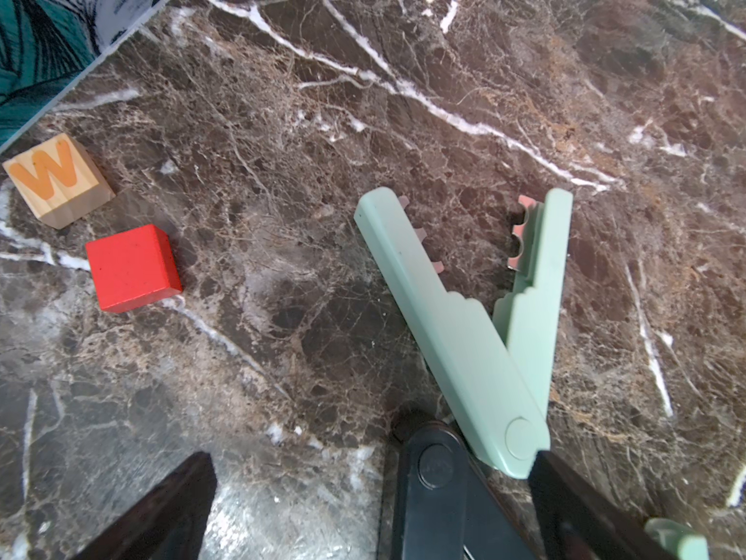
Operator: Could you work out the full three-part move from my fingertips to the black pliers (cm)?
Robot: 2.5 cm right, 5.0 cm down, 1.9 cm forward
Operator: How far are the fingers' ends from the red cube (cm)?
Robot: 12.9 cm
